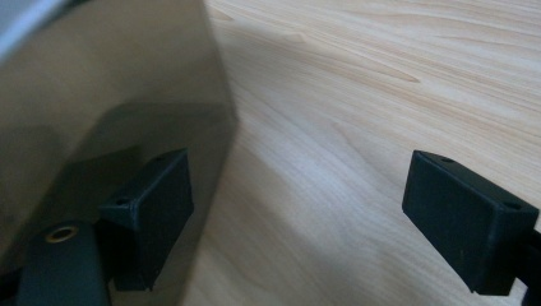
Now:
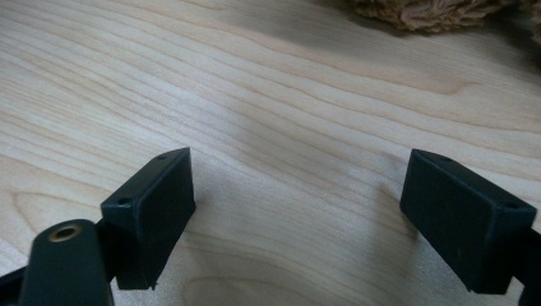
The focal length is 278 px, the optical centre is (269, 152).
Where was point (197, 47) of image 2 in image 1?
out of view
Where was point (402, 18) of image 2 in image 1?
out of view
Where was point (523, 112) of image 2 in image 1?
out of view
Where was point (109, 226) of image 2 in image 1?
on the gripper
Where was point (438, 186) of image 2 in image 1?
on the gripper
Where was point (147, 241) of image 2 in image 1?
on the gripper
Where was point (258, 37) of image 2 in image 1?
out of view
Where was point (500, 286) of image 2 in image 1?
on the gripper
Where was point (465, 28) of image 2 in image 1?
out of view
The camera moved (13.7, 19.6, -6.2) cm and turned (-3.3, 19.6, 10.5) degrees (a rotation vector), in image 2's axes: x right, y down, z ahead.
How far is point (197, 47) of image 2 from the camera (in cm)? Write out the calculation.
Same point in image 1: out of view, so can't triangulate
Depth by eye ≈ 14.1 cm
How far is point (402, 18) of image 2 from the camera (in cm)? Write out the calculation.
Same point in image 1: out of view, so can't triangulate
Depth by eye ≈ 13.7 cm
